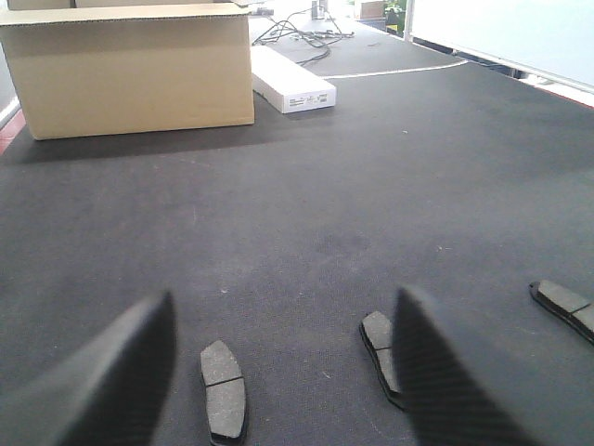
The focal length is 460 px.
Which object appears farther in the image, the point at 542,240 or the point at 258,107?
the point at 258,107

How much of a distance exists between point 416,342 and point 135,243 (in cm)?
55.7

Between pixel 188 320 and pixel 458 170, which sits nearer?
pixel 188 320

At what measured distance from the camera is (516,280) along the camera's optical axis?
20.66 inches

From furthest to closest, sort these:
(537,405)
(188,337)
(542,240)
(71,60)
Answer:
(71,60), (542,240), (188,337), (537,405)

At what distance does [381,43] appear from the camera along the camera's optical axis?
5.892 ft

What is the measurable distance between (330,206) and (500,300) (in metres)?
0.267

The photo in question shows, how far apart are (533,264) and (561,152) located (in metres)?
0.385

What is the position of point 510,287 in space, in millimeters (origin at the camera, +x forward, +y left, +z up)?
(514, -250, -94)

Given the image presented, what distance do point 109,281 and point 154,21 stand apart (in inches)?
21.31

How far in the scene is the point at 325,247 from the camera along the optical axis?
1.933 feet

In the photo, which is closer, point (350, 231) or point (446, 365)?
point (446, 365)

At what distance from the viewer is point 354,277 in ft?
1.756

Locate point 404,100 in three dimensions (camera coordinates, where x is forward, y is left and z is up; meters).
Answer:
(1.136, -0.294, 0.253)

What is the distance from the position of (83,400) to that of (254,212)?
0.601m

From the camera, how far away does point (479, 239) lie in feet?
1.959

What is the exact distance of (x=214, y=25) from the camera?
89.1cm

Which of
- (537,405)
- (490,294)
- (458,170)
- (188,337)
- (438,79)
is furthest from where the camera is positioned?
(438,79)

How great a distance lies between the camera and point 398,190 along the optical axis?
0.726 metres

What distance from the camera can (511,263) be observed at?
551 mm

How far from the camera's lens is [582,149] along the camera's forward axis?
849mm

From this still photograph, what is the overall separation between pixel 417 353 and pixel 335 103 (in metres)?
1.073

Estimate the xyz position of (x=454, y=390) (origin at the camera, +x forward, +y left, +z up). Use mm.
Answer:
(84, -31, -34)
